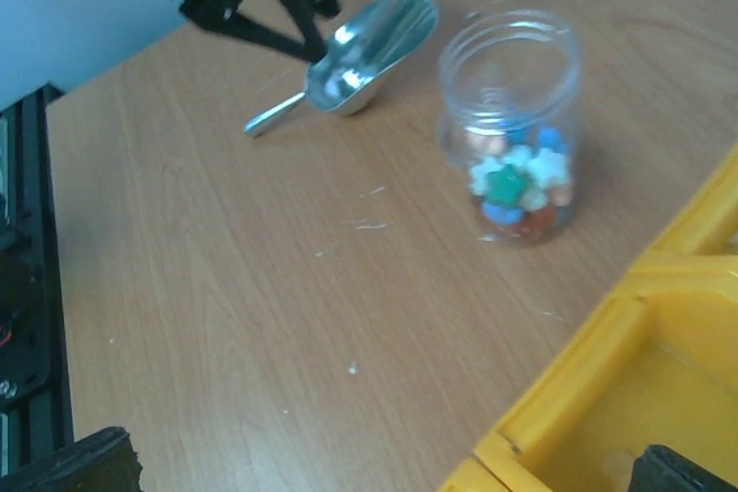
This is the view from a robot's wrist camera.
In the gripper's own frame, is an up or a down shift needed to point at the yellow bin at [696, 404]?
Move the gripper down.
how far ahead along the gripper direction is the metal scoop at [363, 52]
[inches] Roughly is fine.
About 14 inches along the axis.
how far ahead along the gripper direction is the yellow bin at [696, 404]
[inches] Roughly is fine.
About 5 inches along the axis.
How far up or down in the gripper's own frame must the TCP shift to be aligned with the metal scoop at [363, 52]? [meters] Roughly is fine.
Move 0.06 meters up.
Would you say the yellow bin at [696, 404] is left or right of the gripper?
Going by the photo, right.
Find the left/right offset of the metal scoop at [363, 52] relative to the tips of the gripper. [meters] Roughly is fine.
0.02 meters to the left.
